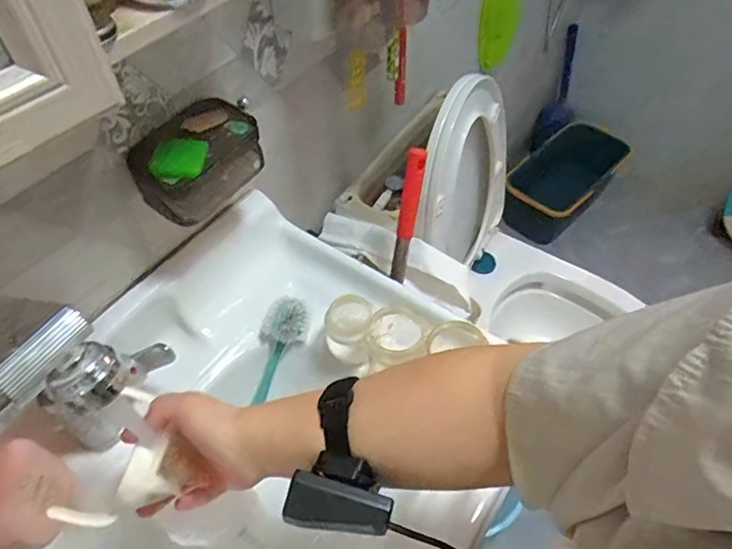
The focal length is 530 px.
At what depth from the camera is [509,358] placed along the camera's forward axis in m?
0.337

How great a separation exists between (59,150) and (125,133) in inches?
2.72

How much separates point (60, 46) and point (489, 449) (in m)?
0.349

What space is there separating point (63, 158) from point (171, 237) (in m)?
0.170

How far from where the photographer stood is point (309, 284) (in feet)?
2.397

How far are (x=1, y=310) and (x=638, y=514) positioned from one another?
0.554m

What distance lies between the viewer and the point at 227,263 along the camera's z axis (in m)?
0.716

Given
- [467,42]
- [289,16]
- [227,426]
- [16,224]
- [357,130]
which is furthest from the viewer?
[467,42]

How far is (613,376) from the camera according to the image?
255 mm

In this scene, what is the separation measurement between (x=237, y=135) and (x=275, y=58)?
0.482 ft

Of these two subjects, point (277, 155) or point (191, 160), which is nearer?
point (191, 160)

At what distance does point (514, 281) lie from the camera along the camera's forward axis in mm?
1301

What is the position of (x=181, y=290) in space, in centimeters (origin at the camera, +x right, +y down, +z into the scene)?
(-23.8, 2.0, 68.1)

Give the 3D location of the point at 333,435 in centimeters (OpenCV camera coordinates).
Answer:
(-2.3, 11.4, 37.4)

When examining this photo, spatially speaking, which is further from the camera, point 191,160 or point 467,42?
point 467,42

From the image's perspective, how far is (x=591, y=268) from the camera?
1.914m

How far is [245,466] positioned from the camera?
16.25 inches

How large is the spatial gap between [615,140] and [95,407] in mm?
2207

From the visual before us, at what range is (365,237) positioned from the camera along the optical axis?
883 mm

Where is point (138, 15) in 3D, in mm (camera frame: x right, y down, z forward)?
(-162, -184, 376)

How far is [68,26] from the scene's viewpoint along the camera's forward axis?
0.300 metres

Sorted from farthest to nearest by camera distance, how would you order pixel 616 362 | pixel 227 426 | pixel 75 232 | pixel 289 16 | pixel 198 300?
pixel 198 300
pixel 289 16
pixel 75 232
pixel 227 426
pixel 616 362

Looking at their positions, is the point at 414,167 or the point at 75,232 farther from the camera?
the point at 414,167
